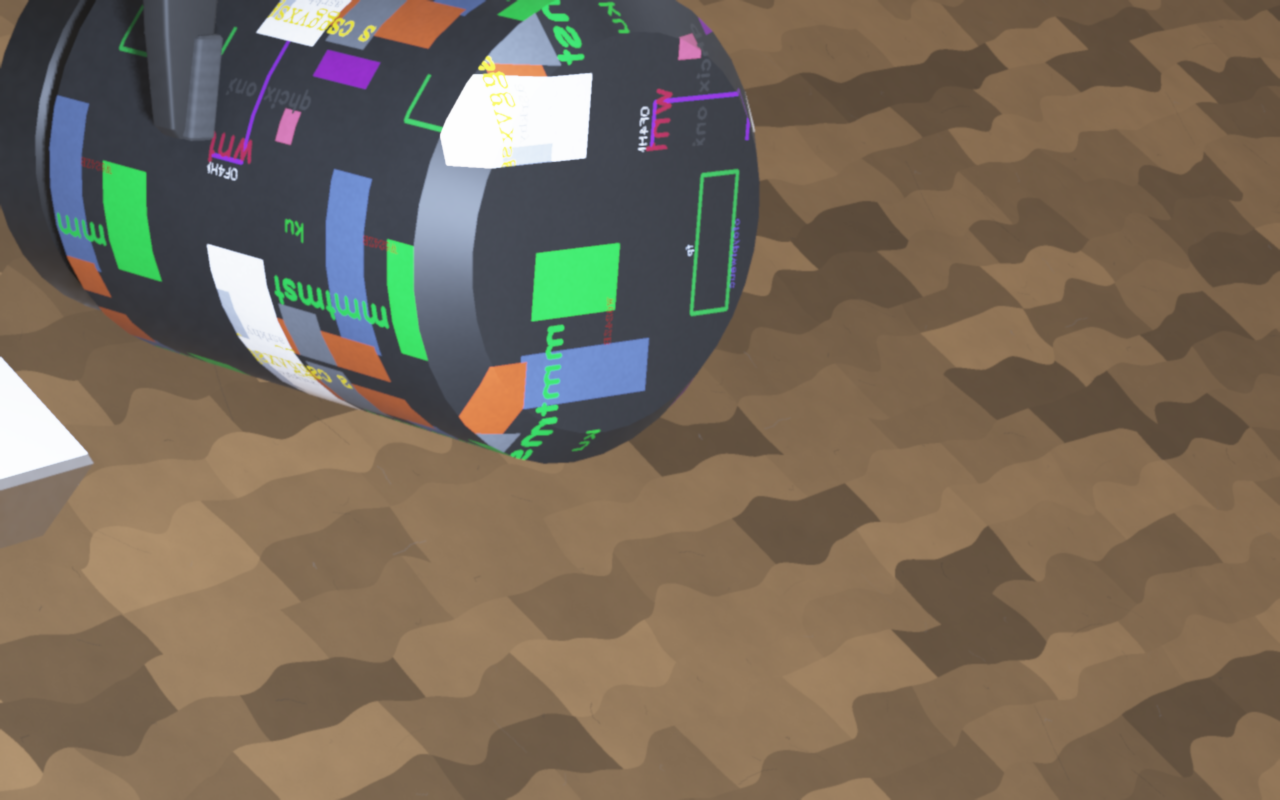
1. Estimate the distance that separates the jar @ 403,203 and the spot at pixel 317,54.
Looks like 0.03 metres.
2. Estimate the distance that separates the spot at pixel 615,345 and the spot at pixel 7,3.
Looks like 2.02 metres.
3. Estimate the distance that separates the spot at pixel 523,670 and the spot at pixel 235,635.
Looks like 0.18 metres.
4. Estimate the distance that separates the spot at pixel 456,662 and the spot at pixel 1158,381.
Looks like 0.78 metres.
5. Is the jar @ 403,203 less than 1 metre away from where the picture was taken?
yes
